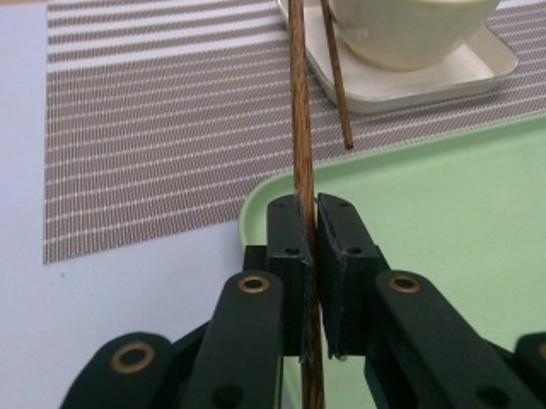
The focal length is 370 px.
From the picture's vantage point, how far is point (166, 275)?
17.6cm

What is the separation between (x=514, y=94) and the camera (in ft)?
0.888

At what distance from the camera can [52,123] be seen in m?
0.229

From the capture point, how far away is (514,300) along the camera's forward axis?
0.581 ft

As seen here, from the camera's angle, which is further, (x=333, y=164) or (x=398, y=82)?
(x=398, y=82)

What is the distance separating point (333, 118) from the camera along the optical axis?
24.4 cm

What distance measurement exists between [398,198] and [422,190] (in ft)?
0.055

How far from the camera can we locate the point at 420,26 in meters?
0.221

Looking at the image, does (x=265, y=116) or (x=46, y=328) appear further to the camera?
(x=265, y=116)

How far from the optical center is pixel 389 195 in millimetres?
209

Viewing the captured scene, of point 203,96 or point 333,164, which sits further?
point 203,96

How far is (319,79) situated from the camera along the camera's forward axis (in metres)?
0.250

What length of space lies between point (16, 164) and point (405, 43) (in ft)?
0.809

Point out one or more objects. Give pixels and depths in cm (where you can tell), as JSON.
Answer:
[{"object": "brown chopstick", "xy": [301, 128]}, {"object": "small square plate", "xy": [435, 80], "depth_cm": 26.9}]

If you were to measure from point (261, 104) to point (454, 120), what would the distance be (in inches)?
5.15

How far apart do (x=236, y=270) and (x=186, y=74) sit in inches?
6.15

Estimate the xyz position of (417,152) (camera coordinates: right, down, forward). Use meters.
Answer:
(0.086, -0.031, 0.220)

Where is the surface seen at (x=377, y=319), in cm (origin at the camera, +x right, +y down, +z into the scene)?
(1.9, 2.0, 6.5)
